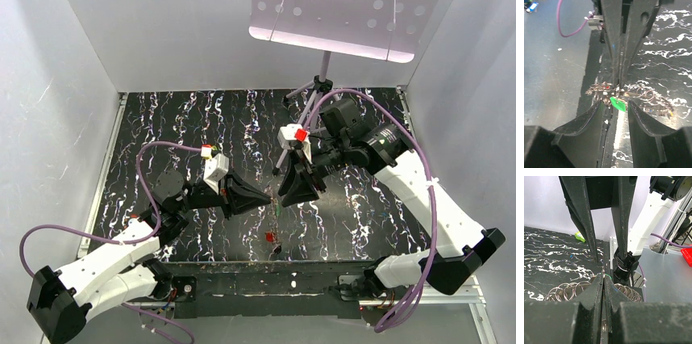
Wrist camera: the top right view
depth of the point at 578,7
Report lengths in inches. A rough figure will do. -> approx. 24 in
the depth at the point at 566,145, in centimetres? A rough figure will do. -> approx. 5 cm
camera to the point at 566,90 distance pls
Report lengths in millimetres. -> approx. 526 mm
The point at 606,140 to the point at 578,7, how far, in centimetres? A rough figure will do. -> approx. 55 cm
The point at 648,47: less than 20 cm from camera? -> no
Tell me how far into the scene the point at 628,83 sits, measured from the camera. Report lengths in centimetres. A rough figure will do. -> approx. 46 cm
